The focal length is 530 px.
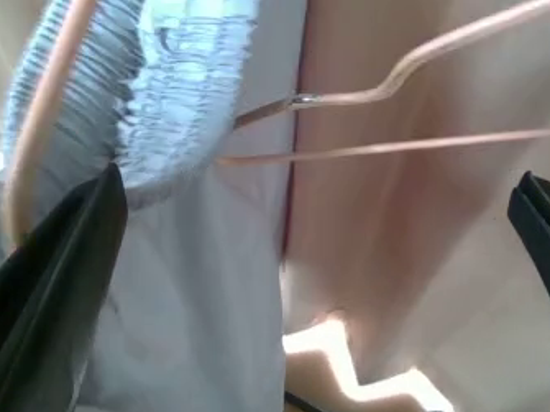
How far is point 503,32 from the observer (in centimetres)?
32.0

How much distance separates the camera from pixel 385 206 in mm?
538

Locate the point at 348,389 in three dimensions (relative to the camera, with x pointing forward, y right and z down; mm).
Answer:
(993, 140, 347)

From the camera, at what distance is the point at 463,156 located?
421 mm

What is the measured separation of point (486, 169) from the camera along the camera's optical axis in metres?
0.42

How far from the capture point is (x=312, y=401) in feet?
3.22

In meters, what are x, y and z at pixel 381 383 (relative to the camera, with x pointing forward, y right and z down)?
(1.000, 0.203, 0.337)

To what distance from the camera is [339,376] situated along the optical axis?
1001 mm

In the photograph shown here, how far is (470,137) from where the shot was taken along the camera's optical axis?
401 mm

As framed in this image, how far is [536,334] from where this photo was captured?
1.927ft

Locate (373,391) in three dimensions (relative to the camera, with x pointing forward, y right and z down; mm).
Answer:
(992, 186, 350)

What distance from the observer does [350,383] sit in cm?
99.7
